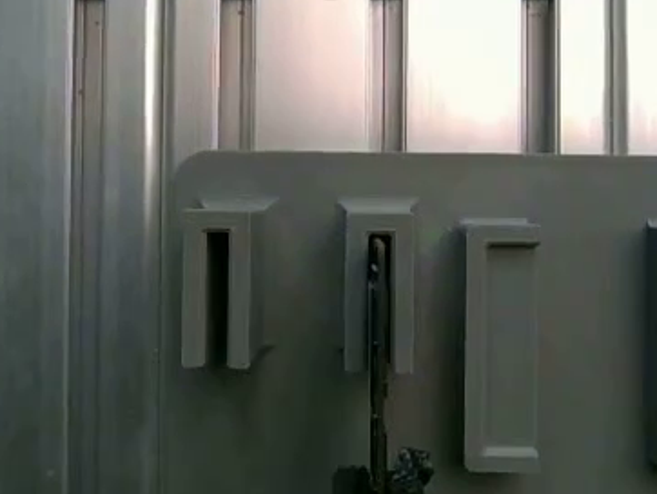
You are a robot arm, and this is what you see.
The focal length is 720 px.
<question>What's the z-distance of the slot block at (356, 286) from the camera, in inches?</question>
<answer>About 6.5 in.</answer>
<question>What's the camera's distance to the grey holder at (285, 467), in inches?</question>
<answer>About 7.4 in.</answer>
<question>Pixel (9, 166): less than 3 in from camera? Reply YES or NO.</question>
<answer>NO.</answer>
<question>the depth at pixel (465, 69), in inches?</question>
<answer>About 7.2 in.</answer>
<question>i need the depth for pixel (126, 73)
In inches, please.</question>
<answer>About 7.4 in.</answer>
